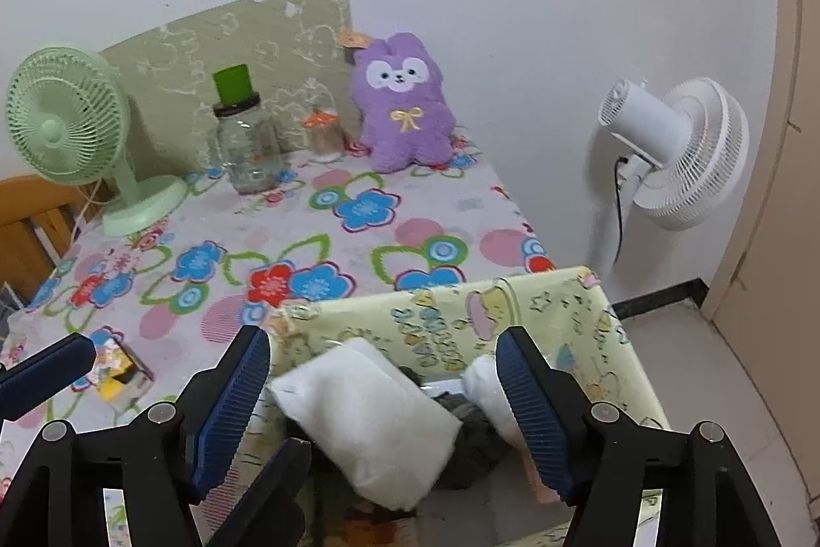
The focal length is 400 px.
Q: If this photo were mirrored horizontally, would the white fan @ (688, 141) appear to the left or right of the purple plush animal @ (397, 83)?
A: left
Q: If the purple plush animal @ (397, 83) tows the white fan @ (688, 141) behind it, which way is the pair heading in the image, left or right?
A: left
